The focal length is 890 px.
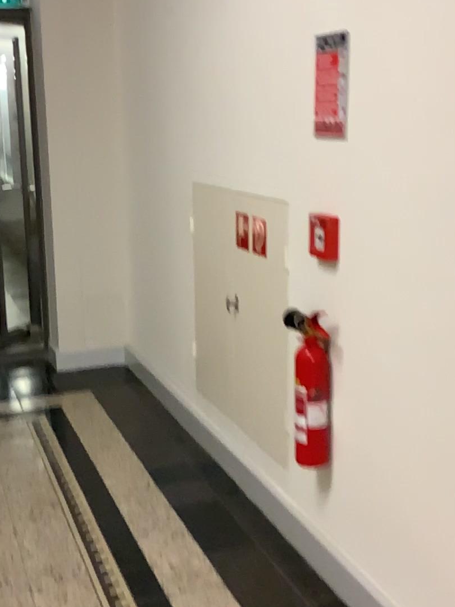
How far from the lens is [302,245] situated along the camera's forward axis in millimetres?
2970

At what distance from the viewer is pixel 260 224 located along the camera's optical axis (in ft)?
10.9

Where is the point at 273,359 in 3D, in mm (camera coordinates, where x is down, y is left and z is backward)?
(204, -166, -3289)

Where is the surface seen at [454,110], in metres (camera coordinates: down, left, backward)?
(-0.46, -0.54, -2.13)

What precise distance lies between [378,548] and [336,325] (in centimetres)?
68

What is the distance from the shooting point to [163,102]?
449 cm

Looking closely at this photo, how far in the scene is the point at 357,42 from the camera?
254 cm

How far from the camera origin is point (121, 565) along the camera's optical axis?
3126mm

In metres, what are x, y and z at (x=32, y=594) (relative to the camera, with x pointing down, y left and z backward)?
(0.96, 0.64, -2.94)

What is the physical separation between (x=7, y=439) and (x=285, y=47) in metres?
2.44

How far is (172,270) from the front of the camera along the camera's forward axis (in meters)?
4.54

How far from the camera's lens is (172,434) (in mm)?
4390

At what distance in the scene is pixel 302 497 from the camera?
3103 mm

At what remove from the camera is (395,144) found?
240cm
